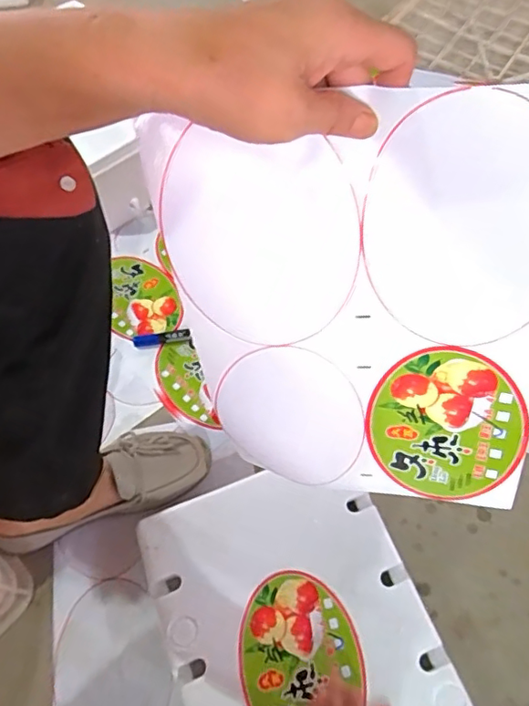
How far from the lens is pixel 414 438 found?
43.4 cm

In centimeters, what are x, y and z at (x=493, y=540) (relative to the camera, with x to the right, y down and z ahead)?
(26.3, 21.3, 62.7)

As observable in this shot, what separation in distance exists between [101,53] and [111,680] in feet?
1.89

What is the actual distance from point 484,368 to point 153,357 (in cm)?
47.8

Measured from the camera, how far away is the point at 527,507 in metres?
0.64

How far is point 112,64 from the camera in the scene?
233 millimetres

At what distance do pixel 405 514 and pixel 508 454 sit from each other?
0.25 m

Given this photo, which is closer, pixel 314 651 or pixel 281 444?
pixel 281 444

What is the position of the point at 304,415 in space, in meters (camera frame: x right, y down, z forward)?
(0.032, 0.049, 0.438)

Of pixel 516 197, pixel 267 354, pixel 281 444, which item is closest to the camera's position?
pixel 516 197

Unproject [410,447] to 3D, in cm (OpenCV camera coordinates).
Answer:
(11.9, 7.6, 44.2)

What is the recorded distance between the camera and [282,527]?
1.968 ft

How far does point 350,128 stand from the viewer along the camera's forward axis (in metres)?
0.28

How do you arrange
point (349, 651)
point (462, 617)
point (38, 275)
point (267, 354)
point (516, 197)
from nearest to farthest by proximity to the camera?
point (516, 197), point (38, 275), point (267, 354), point (349, 651), point (462, 617)

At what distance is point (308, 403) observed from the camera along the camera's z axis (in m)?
0.43

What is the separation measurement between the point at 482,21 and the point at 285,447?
0.65 metres

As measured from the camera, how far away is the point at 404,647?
538 millimetres

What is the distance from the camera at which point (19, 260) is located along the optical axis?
34.3cm

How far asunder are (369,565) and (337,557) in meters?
0.04

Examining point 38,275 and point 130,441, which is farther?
point 130,441

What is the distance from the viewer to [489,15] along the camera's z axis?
71.5 cm

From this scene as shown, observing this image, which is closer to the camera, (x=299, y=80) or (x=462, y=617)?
(x=299, y=80)

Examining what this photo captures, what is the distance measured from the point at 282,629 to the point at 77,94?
502 mm
